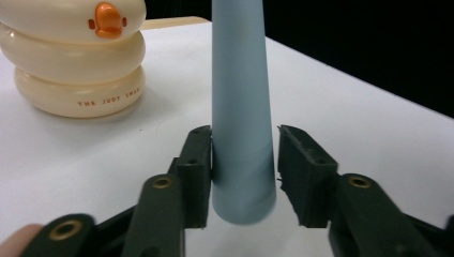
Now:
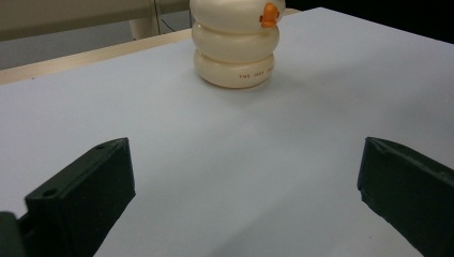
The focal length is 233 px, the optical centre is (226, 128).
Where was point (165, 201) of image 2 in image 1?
out of view
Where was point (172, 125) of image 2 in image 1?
out of view
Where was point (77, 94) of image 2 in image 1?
out of view
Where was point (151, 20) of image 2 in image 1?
hidden
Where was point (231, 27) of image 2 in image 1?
[45, 32]
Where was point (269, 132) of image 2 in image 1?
[107, 190]
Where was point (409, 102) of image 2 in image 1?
hidden
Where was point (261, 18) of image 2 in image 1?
[92, 24]
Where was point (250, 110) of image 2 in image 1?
[90, 154]
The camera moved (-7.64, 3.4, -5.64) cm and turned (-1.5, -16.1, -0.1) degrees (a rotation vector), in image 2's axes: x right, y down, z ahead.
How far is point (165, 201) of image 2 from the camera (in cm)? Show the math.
Same point in image 1: out of view, so can't triangulate
Depth ≈ 17.1 cm
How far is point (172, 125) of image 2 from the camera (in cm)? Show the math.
Same point in image 1: out of view, so can't triangulate
Depth ≈ 23.2 cm
